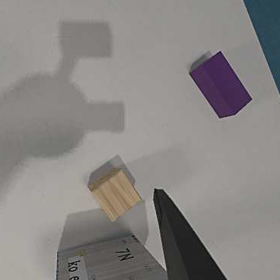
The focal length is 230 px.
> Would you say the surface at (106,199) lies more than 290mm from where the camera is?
Nope
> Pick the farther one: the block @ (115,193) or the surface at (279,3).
surface at (279,3)
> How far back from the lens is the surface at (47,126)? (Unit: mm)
226
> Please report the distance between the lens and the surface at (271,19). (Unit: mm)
1503
